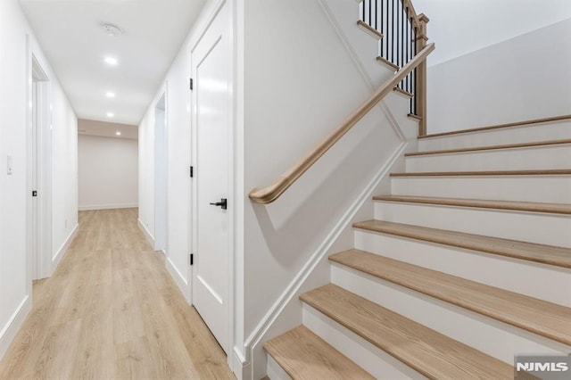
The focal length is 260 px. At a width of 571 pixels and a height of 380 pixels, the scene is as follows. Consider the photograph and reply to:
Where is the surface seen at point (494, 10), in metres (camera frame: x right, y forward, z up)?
(2.37, 2.90, 2.04)

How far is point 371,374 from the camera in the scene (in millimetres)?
1121

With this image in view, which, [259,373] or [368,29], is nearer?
[259,373]

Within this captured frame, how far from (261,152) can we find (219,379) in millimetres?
1223

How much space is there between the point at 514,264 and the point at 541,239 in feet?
0.86

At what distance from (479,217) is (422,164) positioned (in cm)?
84

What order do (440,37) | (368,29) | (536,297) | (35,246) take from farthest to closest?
(440,37), (35,246), (368,29), (536,297)

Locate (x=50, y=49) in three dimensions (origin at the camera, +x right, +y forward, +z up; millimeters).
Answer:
(-2307, 2510, 1379)

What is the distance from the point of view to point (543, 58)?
8.54 ft

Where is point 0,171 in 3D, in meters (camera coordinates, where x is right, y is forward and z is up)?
(-1.76, 1.58, 0.11)

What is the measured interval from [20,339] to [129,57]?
2.55 m

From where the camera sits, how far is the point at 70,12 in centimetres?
197

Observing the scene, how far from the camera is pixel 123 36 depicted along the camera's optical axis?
7.43 feet

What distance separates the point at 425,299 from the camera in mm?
1158

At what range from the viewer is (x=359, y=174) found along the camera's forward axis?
1.86 m

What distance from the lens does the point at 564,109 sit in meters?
2.48

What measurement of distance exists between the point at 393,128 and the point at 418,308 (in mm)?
1503

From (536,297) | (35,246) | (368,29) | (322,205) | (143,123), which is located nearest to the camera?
(536,297)

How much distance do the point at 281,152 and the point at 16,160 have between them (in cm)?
196

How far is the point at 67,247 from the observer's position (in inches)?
147

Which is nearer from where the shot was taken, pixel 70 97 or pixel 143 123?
pixel 70 97

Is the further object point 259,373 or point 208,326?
point 208,326

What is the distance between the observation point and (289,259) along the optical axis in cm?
147
